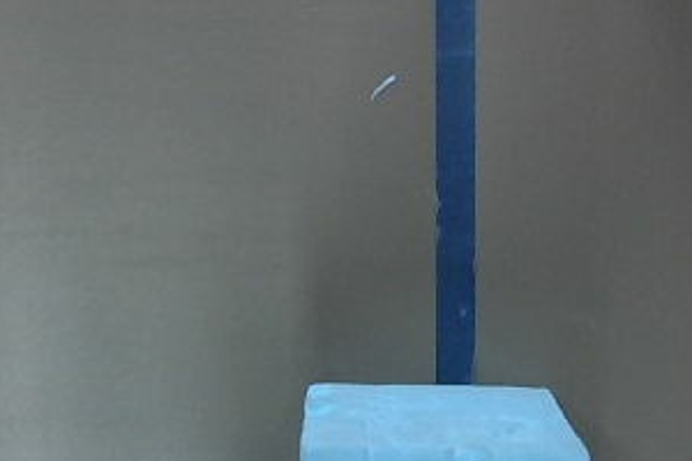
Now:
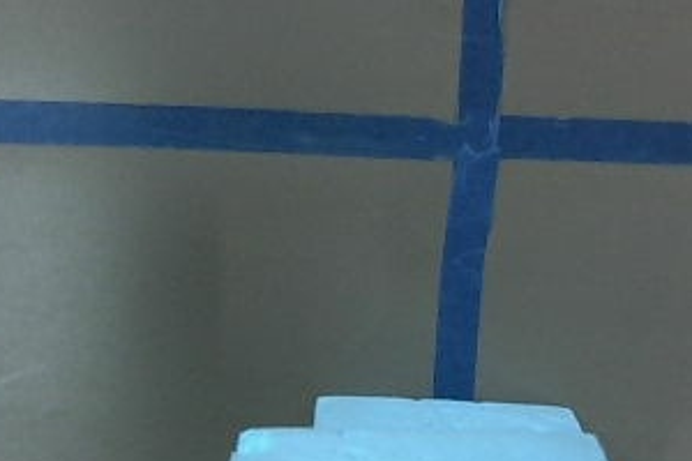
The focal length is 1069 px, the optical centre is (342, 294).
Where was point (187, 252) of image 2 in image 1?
out of view
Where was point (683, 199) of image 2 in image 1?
out of view
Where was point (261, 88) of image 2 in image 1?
out of view
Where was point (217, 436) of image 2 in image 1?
out of view
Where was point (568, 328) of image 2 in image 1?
out of view
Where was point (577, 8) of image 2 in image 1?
out of view
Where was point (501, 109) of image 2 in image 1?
out of view
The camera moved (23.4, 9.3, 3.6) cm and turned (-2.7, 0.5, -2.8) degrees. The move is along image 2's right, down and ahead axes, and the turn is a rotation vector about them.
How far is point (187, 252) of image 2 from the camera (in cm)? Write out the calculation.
In image 1: out of view, so can't triangulate
Estimated depth ≈ 25.0 cm
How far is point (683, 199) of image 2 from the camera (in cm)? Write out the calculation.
In image 1: out of view, so can't triangulate
Estimated depth ≈ 24.6 cm
